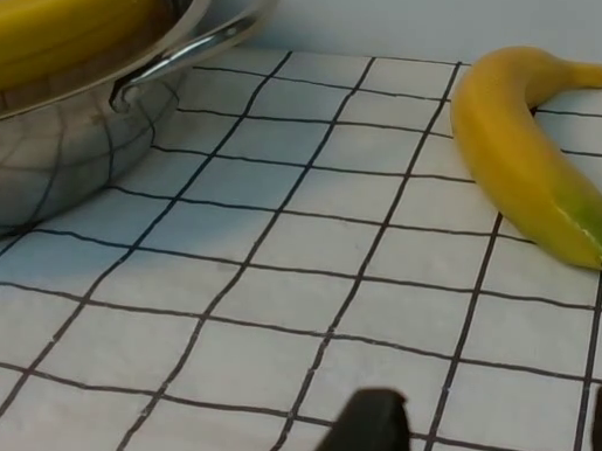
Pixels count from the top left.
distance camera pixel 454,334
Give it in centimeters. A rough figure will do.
About 39 cm from the camera.

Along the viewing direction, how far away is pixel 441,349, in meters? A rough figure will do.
0.39 m from the camera.

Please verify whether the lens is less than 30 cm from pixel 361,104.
Nope

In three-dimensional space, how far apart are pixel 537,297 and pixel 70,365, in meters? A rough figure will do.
Looks like 0.17 m.

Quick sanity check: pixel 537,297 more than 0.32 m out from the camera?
Yep

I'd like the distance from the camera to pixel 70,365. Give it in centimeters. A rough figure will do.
Pixel 70,365 sits about 40 cm away.

